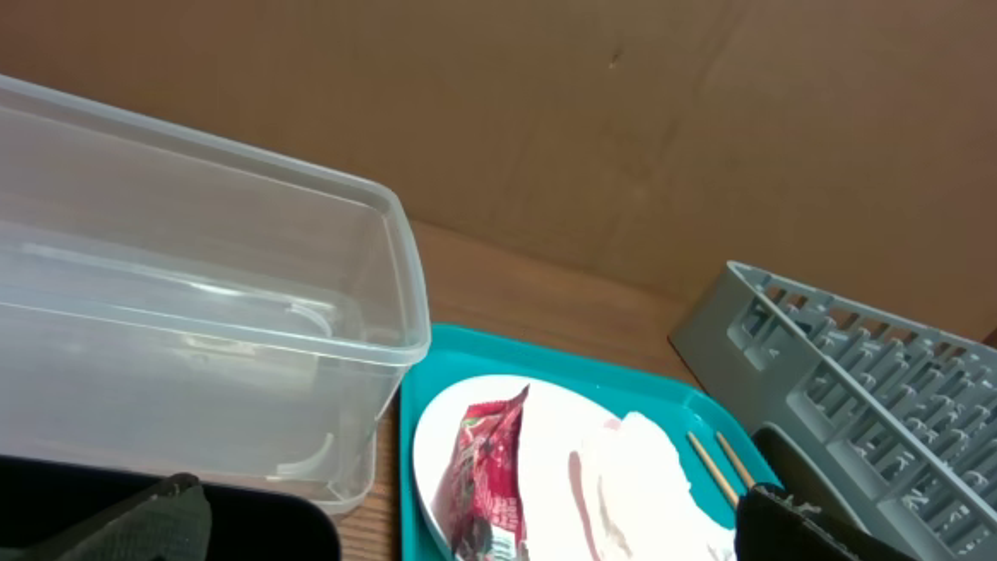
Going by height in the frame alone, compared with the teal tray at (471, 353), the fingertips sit lower.
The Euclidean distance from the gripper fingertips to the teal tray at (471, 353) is 34 centimeters.
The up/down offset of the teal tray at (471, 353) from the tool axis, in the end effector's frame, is 15 centimeters down.
